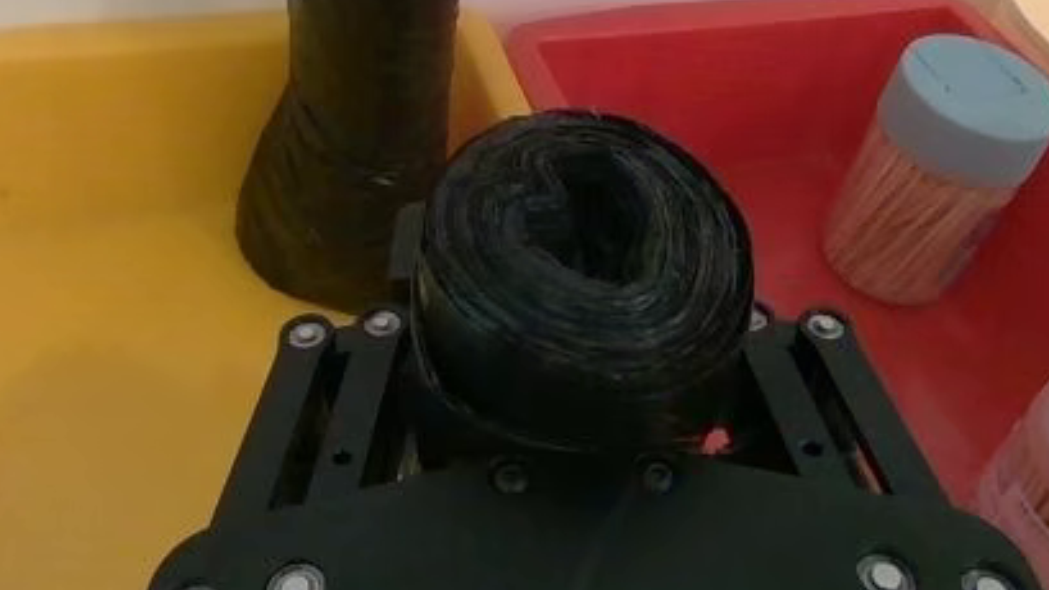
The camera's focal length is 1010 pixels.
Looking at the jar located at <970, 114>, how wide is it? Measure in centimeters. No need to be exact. 5 cm
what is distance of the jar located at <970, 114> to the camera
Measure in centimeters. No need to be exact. 31 cm
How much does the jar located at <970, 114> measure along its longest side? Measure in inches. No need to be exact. 4 in
